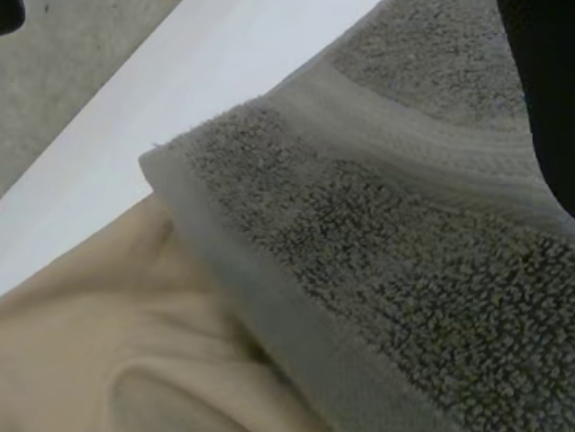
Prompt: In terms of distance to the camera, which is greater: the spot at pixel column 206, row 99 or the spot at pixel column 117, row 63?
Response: The spot at pixel column 117, row 63.

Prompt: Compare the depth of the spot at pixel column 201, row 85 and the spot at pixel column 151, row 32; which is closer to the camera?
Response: The spot at pixel column 201, row 85.

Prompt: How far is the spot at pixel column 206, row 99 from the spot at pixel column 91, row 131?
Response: Approximately 19.9 cm.

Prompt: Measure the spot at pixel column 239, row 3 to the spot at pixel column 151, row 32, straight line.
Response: Approximately 18.4 cm.

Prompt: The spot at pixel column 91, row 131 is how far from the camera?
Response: Approximately 58.6 cm.

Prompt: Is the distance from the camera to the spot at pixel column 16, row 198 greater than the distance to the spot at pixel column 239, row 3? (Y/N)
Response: Y.

